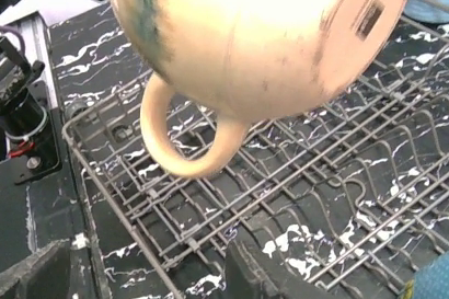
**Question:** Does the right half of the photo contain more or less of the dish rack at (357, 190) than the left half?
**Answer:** more

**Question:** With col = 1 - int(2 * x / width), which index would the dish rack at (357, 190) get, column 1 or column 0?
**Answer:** column 0

